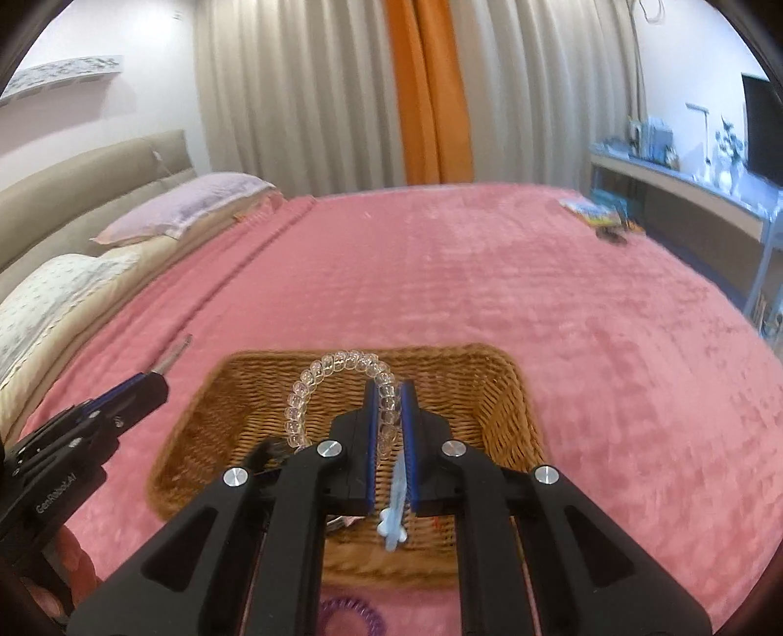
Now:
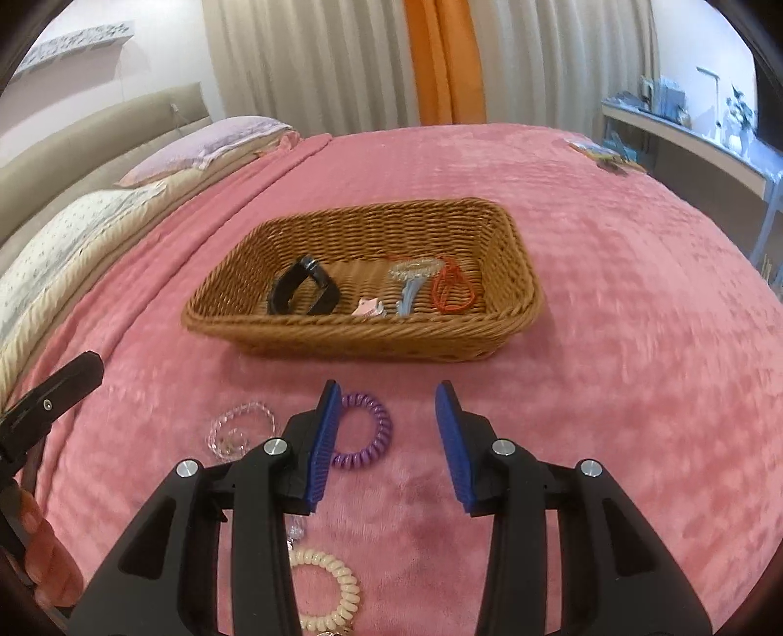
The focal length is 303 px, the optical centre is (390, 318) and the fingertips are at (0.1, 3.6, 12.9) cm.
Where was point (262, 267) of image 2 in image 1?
[231, 413]
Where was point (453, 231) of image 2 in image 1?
[451, 386]
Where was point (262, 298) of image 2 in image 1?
[232, 455]
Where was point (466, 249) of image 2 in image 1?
[465, 406]
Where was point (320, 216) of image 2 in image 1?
[293, 359]
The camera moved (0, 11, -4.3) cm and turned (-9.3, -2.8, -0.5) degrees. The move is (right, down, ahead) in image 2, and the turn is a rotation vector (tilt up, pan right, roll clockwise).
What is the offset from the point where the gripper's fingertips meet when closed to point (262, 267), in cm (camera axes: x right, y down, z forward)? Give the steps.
Match in image 1: (231, 413)
Lens distortion: too large to triangulate
Estimated depth ≈ 32.8 cm
Right of the camera ≈ -14.9 cm
Down from the camera ≈ -5.9 cm
Offset = (right, down, depth) − fingertips = (-14.9, -5.9, 32.8) − (0.1, 3.6, 12.9) = (-15.0, -9.5, 19.9) cm
Would closing now pinch that exact spot? no
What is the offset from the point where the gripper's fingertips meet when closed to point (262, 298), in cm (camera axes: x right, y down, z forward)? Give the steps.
Match in image 1: (232, 455)
Lens distortion: too large to triangulate
Estimated depth ≈ 31.1 cm
Right of the camera ≈ -14.1 cm
Down from the camera ≈ -2.2 cm
Offset = (right, down, depth) − fingertips = (-14.1, -2.2, 31.1) − (0.1, 3.6, 12.9) = (-14.2, -5.8, 18.2) cm
Would closing now pinch that exact spot? no
